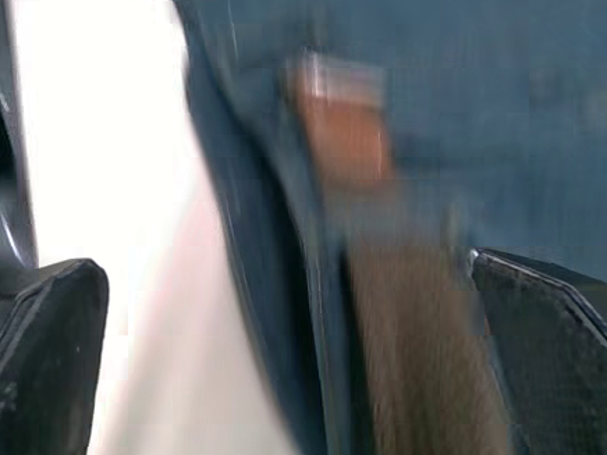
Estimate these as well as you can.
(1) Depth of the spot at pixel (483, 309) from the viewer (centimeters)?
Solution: 10.3 centimeters.
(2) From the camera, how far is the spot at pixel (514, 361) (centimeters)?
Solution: 9.0 centimeters.
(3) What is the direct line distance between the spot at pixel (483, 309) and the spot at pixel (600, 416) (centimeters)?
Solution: 3.6 centimeters.
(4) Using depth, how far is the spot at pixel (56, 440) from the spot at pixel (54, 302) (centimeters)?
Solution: 1.8 centimeters.
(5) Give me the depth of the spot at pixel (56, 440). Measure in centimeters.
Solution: 6.9 centimeters.
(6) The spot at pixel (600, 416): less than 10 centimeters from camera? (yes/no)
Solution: Yes.
